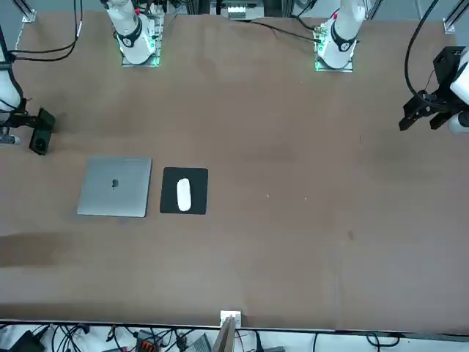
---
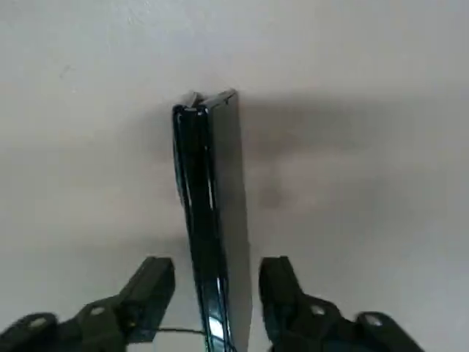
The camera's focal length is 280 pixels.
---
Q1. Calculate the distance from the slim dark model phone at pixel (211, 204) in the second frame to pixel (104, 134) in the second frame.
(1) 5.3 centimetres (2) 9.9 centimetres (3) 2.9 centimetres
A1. (2) 9.9 centimetres

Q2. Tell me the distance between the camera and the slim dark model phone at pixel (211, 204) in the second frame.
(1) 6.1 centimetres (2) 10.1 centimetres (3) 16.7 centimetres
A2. (2) 10.1 centimetres

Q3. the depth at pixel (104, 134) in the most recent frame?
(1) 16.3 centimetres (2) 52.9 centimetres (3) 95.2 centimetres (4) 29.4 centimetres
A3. (1) 16.3 centimetres

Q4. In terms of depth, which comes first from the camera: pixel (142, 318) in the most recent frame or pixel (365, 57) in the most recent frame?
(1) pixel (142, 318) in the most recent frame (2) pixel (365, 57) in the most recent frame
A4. (1) pixel (142, 318) in the most recent frame

